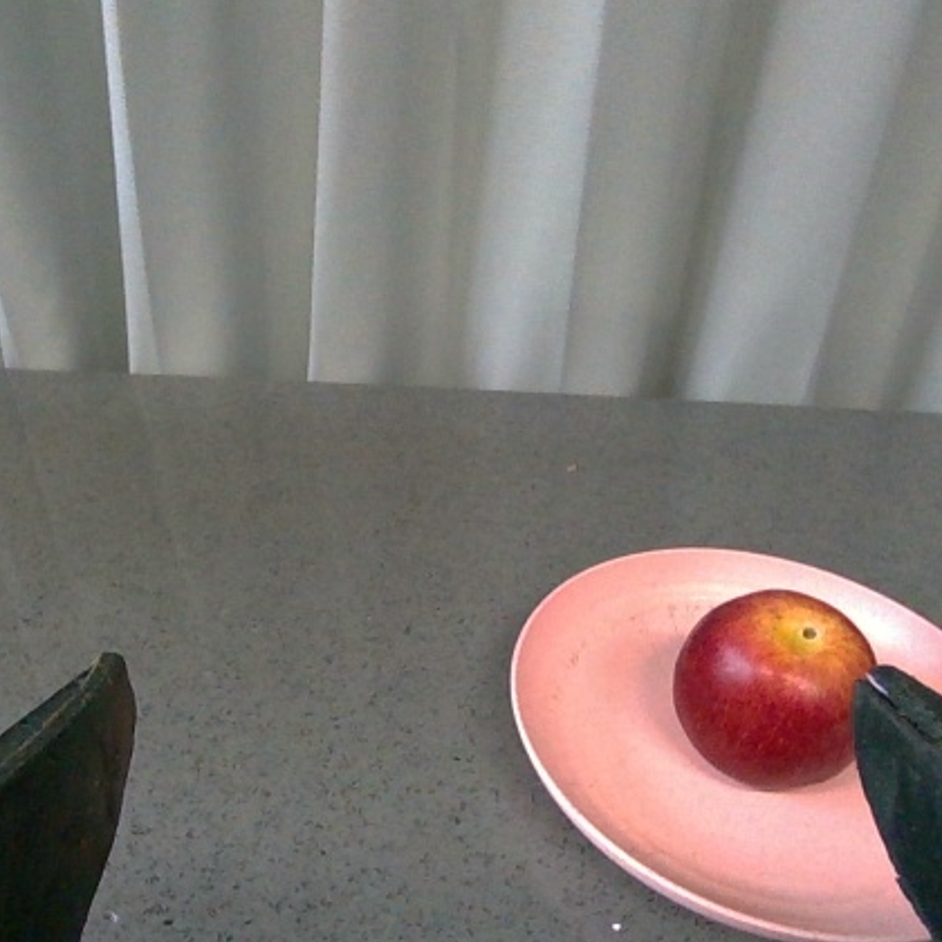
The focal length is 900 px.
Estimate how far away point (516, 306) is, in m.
0.702
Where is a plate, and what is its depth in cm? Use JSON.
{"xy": [629, 759], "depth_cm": 39.5}
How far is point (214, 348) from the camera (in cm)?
75.6
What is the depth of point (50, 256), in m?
0.714
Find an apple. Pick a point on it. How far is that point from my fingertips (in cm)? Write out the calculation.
Where the fingertips would meet: at (480, 693), depth ≈ 10.2 cm
Apple: at (770, 682), depth ≈ 35.0 cm
Forward = object depth - fingertip depth = 35.0 - 10.2 = 24.8 cm
Right of the fingertips ≈ 13.6 cm
Down from the fingertips ≈ 4.8 cm
Straight-line distance = sqrt(forward^2 + right^2 + down^2) = sqrt(24.8^2 + 13.6^2 + 4.8^2) = 28.7 cm
